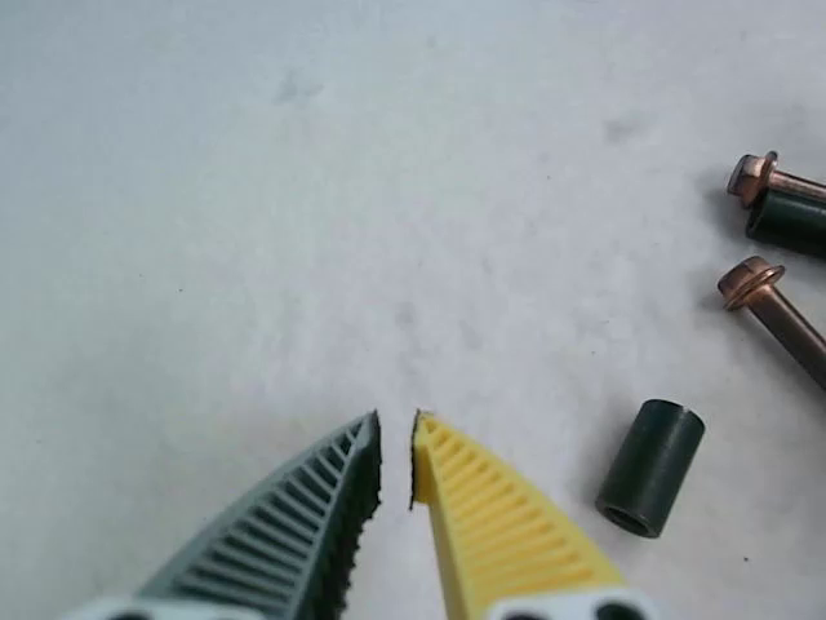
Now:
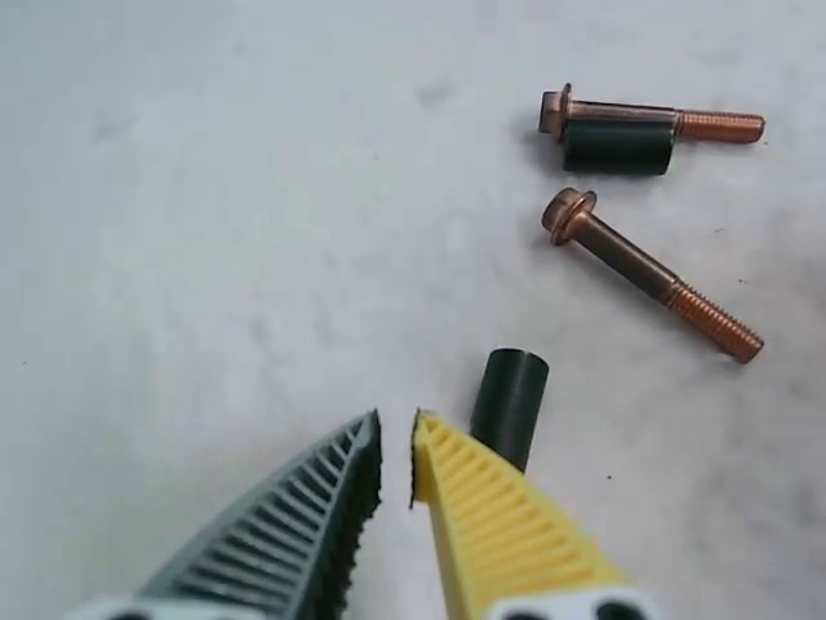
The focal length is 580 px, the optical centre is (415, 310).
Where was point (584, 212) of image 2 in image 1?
[769, 285]
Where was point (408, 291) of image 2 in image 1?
[561, 319]
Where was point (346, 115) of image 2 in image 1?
[525, 135]
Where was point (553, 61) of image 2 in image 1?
[748, 125]
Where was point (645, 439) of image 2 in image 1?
[792, 531]
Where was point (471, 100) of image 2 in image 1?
[656, 146]
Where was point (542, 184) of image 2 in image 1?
[719, 245]
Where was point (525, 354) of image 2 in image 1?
[684, 410]
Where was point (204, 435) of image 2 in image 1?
[338, 408]
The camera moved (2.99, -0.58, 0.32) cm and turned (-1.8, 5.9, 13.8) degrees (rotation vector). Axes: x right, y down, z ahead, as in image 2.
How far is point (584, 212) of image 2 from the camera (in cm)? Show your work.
In image 1: (769, 285)
Lens distortion: small
Without the rotation = (769, 285) rotated by (1.8, -5.9, -13.8) degrees = (676, 196)
Parallax in x = 676 - 584 = 92 px
Pixels from centre = 676 - 415 = 261 px
Depth = (focal length * move right - pixels from centre * move ahead) / parallax = (580 * 2.99 - 261 * 0.32) / 92 = (1734.2 - 83.52) / 92 = 1650.68 / 92 = 17.9 cm
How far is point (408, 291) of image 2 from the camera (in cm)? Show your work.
In image 1: (561, 319)
Lens distortion: small
Without the rotation = (561, 319) rotated by (1.8, -5.9, -13.8) degrees = (495, 274)
Parallax in x = 495 - 408 = 87 px
Pixels from centre = 495 - 415 = 80 px
Depth = (focal length * move right - pixels from centre * move ahead) / parallax = (580 * 2.99 - 80 * 0.32) / 87 = (1734.2 - 25.6) / 87 = 1708.6 / 87 = 19.6 cm
